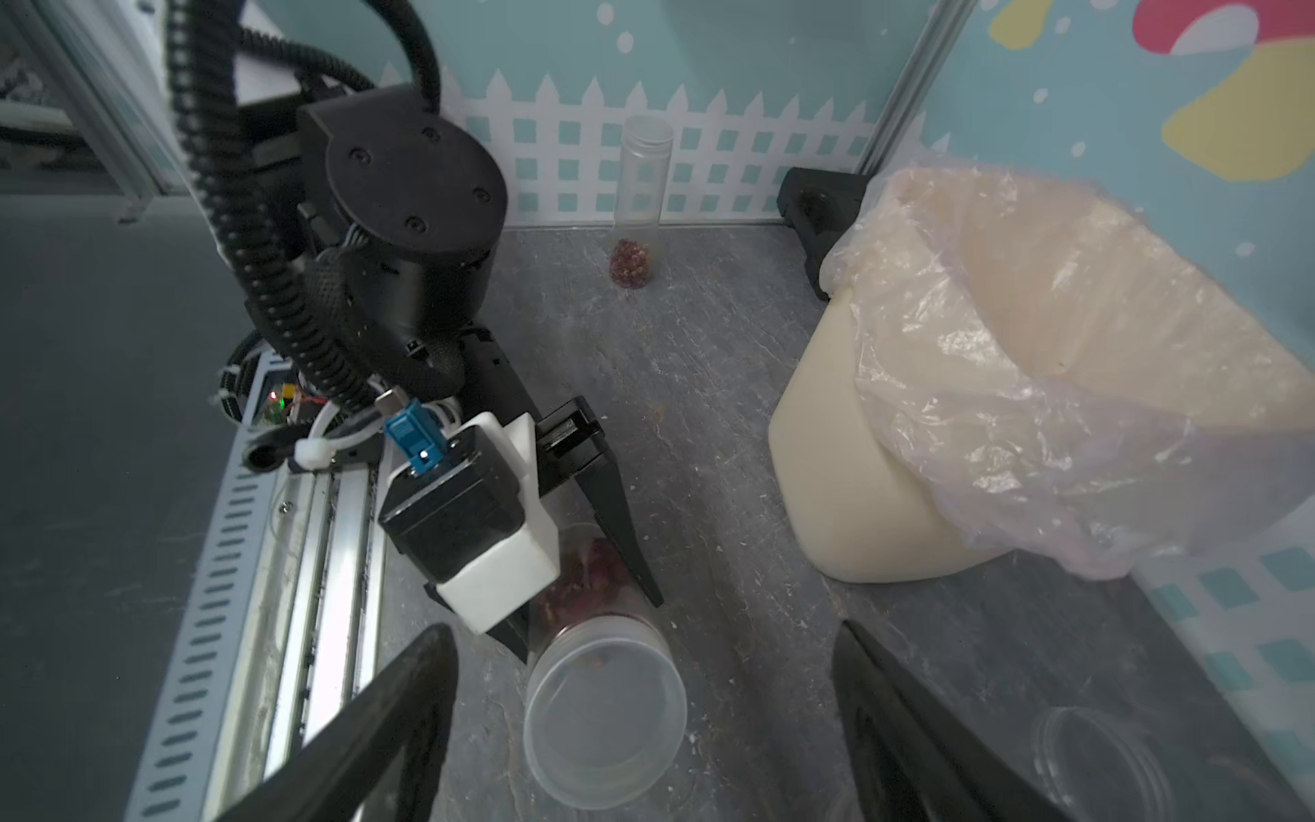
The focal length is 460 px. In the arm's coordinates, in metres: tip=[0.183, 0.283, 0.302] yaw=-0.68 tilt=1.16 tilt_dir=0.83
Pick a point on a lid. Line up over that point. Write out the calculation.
Lid: at (605, 694)
Going straight down, the gripper lands at: (614, 712)
Error right in the picture ~ -0.005 m
Error up in the picture ~ 0.004 m
Picture right, in the arm's axes = (cos(yaw), sin(yaw)) = (cos(-0.68), sin(-0.68)) = (0.778, -0.629)
Picture up, in the arm's axes = (-sin(yaw), cos(yaw)) = (0.629, 0.778)
Move = error right * picture right + error up * picture up = -0.005 * (0.778, -0.629) + 0.004 * (0.629, 0.778) = (-0.001, 0.006) m
New position = tip + move = (0.183, 0.283) + (-0.001, 0.006) = (0.182, 0.289) m
Distance to move = sqrt((-0.001)**2 + 0.006**2) = 0.006 m
Already lined up (within 0.02 m)? 0.006 < 0.02, so yes
